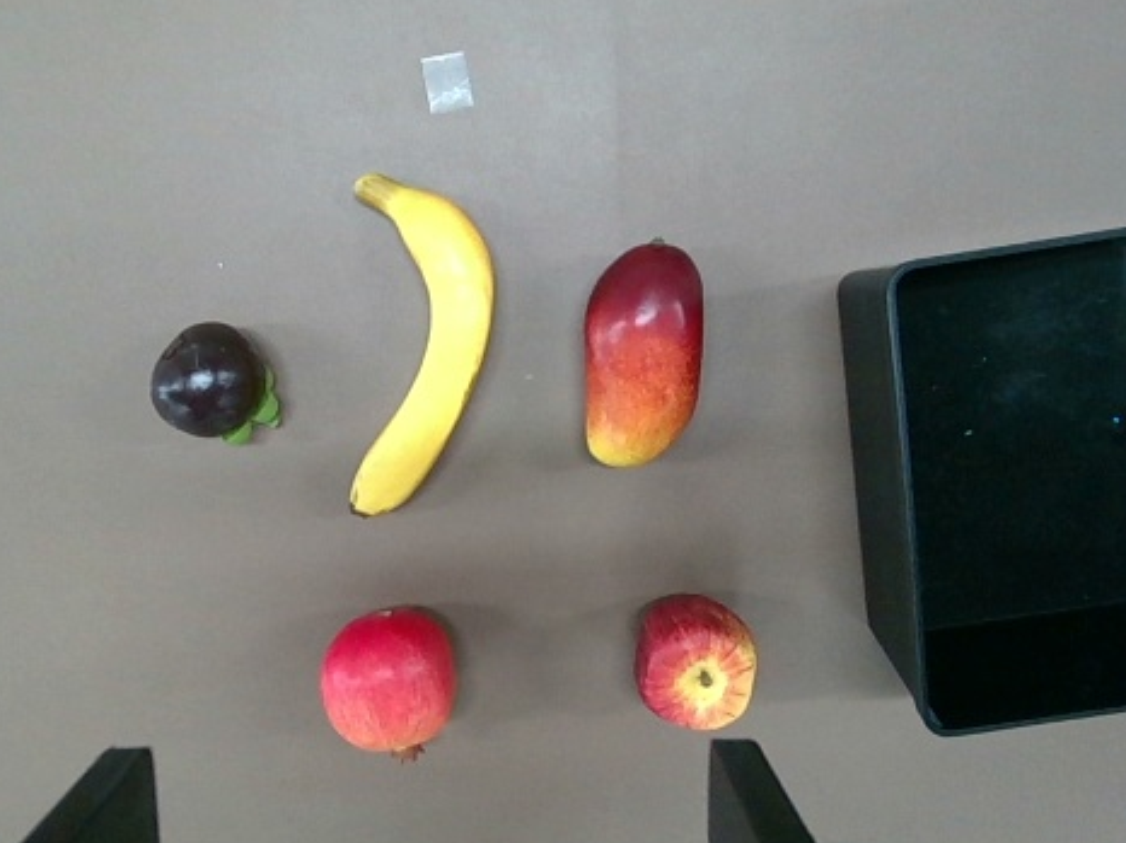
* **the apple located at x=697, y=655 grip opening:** 0.064 m
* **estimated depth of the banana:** 0.498 m
